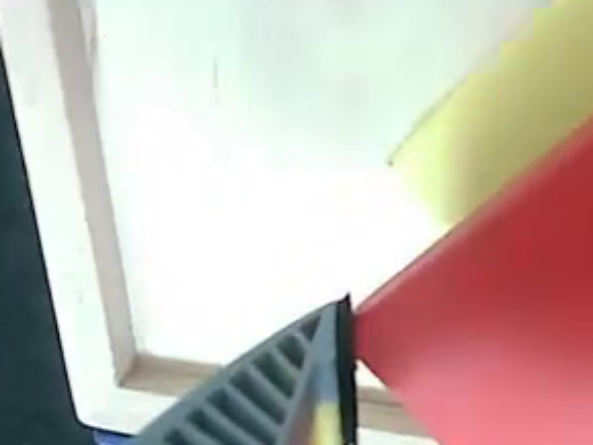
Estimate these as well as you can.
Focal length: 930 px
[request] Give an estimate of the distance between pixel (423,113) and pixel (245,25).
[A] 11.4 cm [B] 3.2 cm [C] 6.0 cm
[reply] B
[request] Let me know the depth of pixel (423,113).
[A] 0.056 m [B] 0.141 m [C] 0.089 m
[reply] B
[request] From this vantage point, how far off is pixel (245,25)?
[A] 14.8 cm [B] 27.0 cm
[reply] A
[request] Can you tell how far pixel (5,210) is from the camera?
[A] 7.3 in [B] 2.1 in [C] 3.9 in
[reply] A
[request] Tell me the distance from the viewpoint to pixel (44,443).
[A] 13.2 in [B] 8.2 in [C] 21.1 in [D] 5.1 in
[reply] B
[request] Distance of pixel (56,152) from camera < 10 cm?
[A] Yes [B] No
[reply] B
